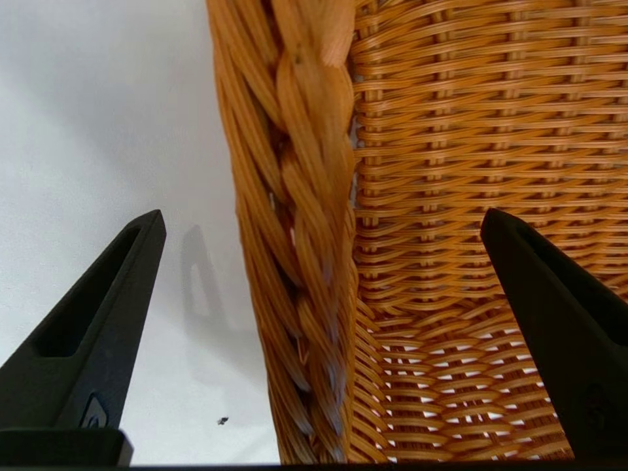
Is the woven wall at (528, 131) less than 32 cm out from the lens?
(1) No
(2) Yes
2
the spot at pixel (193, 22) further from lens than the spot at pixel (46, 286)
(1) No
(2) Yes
1
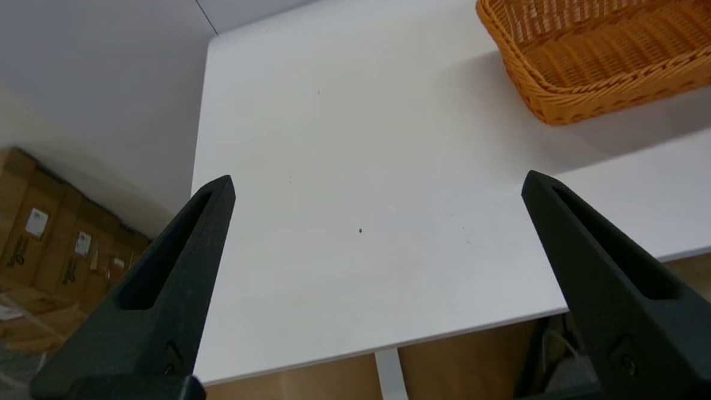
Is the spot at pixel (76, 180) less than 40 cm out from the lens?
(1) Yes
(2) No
2
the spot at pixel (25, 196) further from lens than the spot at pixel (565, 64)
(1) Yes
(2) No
1
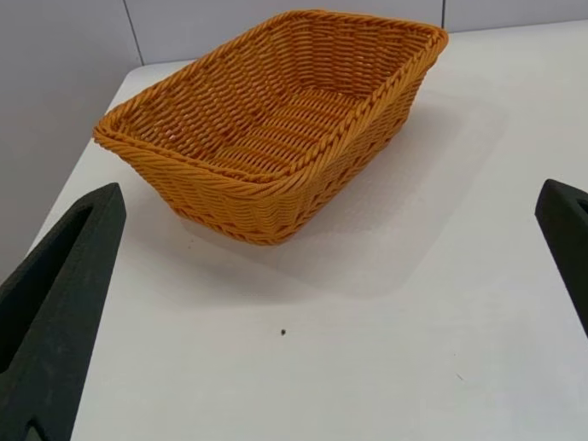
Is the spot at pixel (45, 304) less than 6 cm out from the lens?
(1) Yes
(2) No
2
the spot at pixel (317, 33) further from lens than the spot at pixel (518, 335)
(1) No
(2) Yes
2
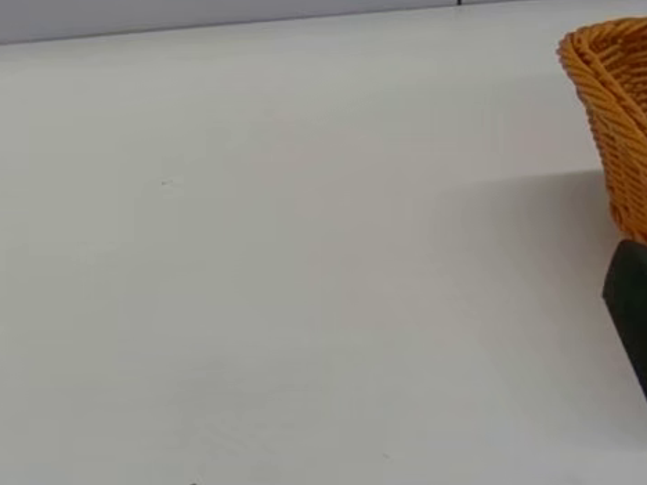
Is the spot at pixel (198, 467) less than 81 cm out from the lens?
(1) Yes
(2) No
1
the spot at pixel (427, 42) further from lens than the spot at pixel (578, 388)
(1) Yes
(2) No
1
